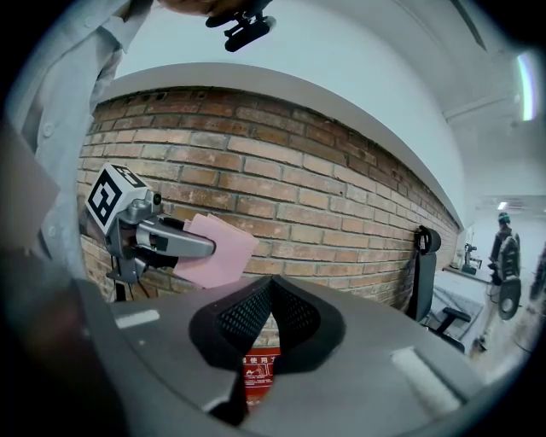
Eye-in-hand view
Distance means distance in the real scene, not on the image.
(1) Now find how far the point at x=313, y=265 is from the point at x=364, y=177. Say it as you would aloud.
Solution: Four hundred nine millimetres
(2) Now find how far the point at x=345, y=146 is from the point at x=306, y=205. Say it as you would aloud.
Solution: Two hundred ninety-four millimetres
(3) Now find how far the point at x=328, y=112 is from the point at x=380, y=223. Say it as you would aloud.
Solution: Five hundred five millimetres
(4) am i right that the point at x=328, y=112 is further from camera than the point at x=380, y=223
Reply YES or NO.
Solution: NO
(5) Say the depth of the point at x=345, y=146. Say it as you would aloud.
Solution: Four hundred thirty-two millimetres
